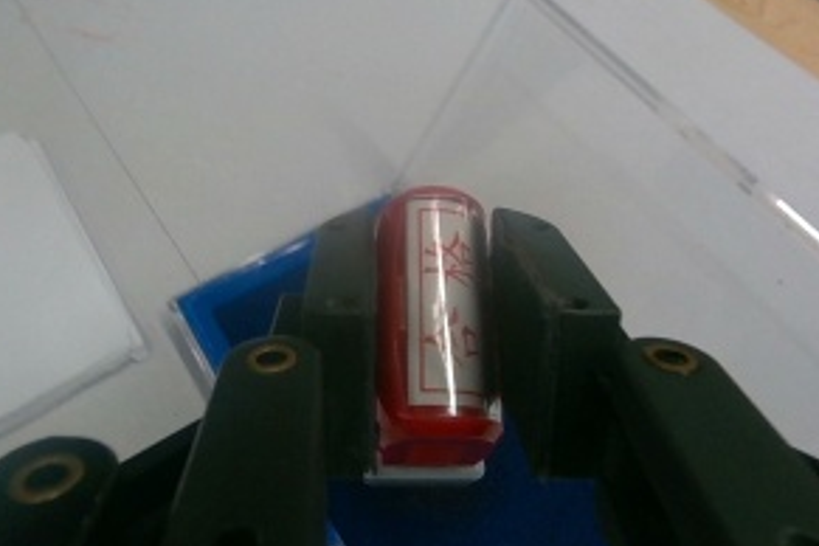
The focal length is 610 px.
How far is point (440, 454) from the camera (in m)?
0.095
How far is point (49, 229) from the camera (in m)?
0.210
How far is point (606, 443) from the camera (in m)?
0.076
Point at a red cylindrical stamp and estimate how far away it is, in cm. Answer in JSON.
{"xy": [440, 423], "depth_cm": 8.9}
